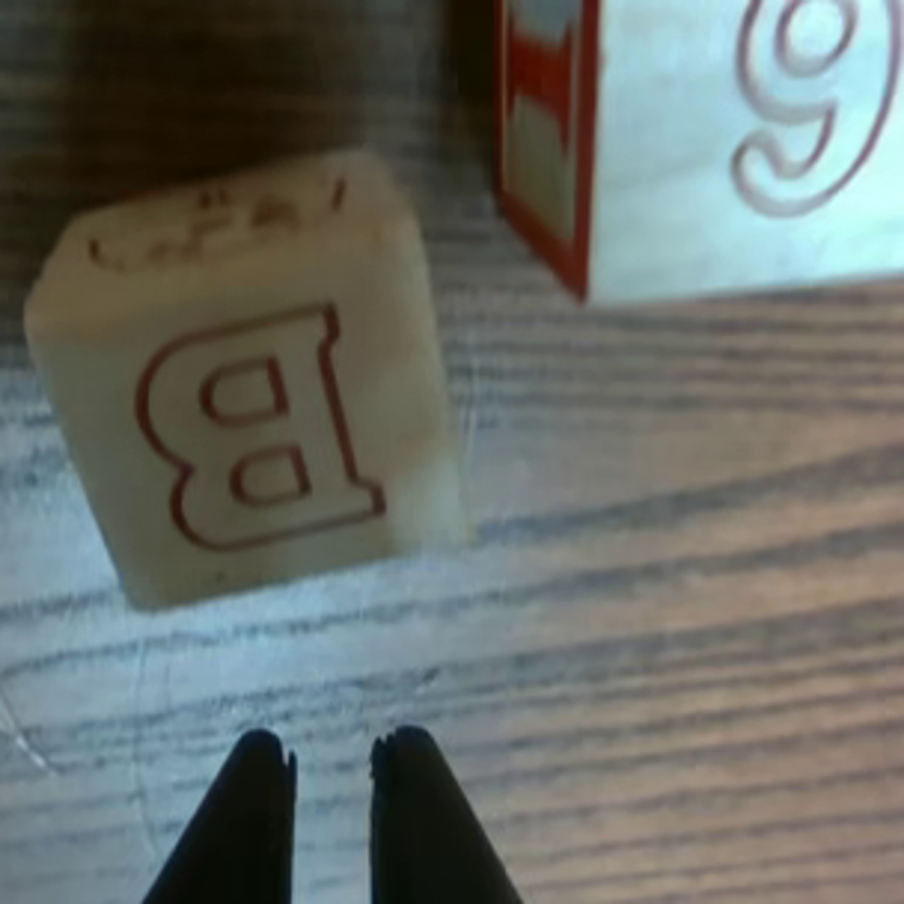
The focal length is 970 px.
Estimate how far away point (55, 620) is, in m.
0.119
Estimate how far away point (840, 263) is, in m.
0.072
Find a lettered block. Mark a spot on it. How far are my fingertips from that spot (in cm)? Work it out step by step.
Where the fingertips would meet: at (309, 784), depth ≈ 9.5 cm
Lettered block: at (233, 307), depth ≈ 7.1 cm
Forward = object depth - fingertip depth = 7.1 - 9.5 = -2.4 cm
Right of the fingertips ≈ -0.5 cm
Down from the fingertips ≈ -4.4 cm
Straight-line distance = sqrt(forward^2 + right^2 + down^2) = sqrt((-2.4)^2 + (-0.5)^2 + (-4.4)^2) = 5.0 cm
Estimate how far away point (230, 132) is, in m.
0.094
